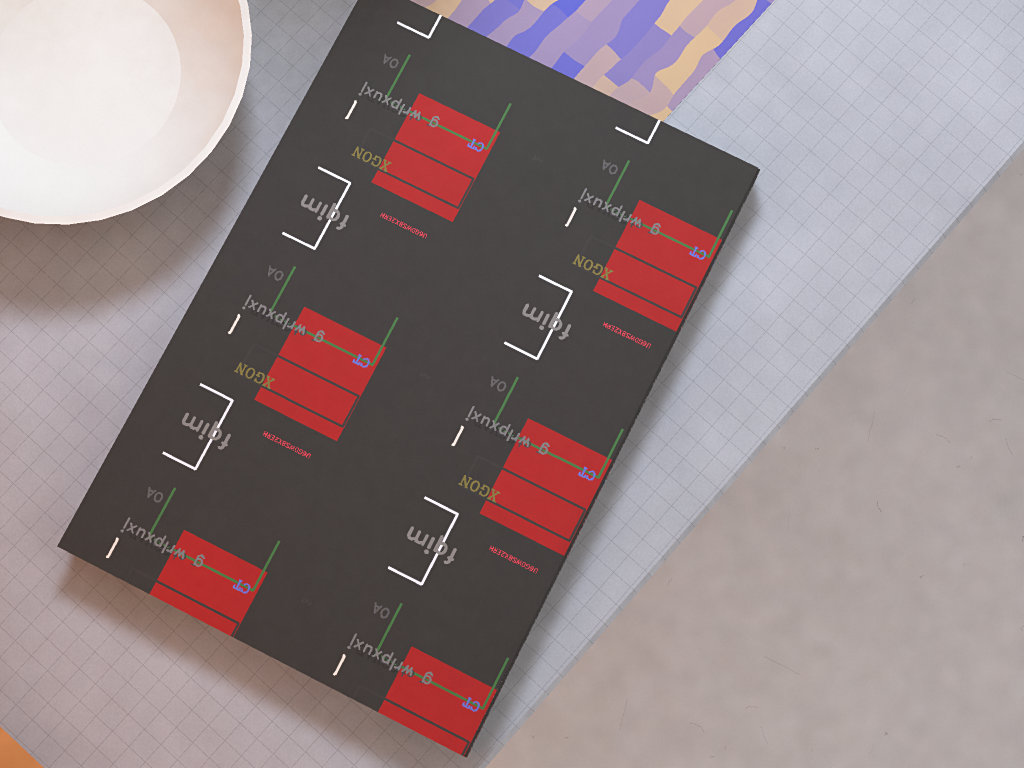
the surface at x=754, y=177 depth (from camera):
71.9 cm
depth of the book located at x=412, y=367:
70.4 cm
3D distance between the book located at x=412, y=367 and the surface at x=584, y=467:
7.5 cm
measured depth of the surface at x=224, y=603:
68.8 cm
the surface at x=893, y=681 to the surface at x=754, y=177 straight line:
96.7 cm
nearest pick (the surface at x=382, y=270, the surface at x=893, y=681):
the surface at x=382, y=270
estimated depth of the surface at x=174, y=685:
70.1 cm
